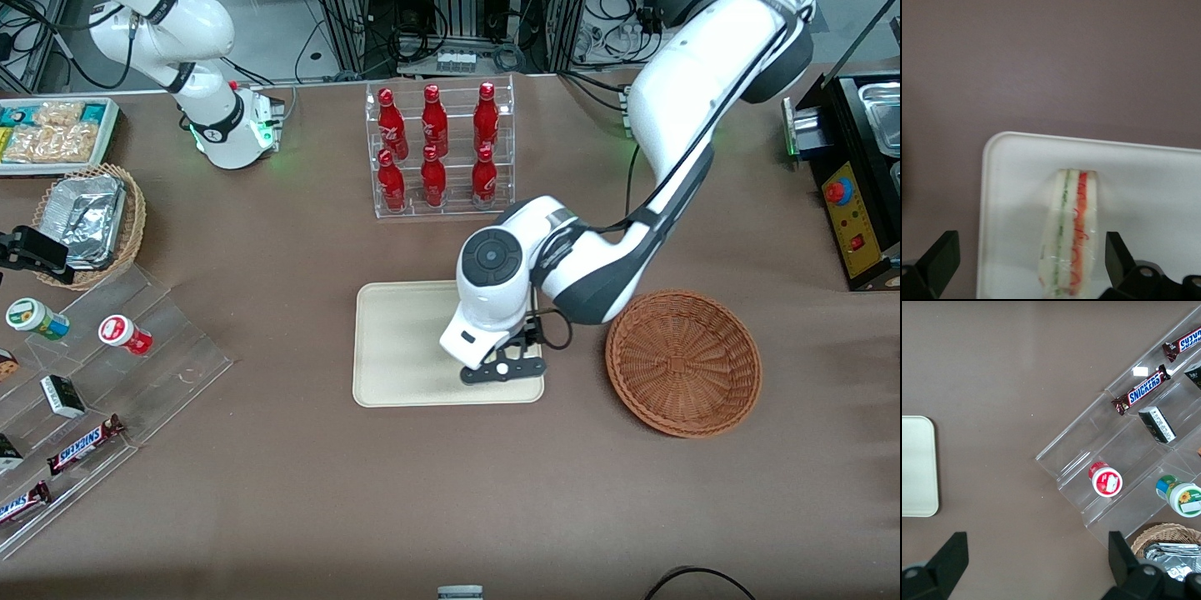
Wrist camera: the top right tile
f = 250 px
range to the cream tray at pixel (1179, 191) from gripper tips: 0.229 meters
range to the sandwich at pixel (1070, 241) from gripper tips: 0.105 meters
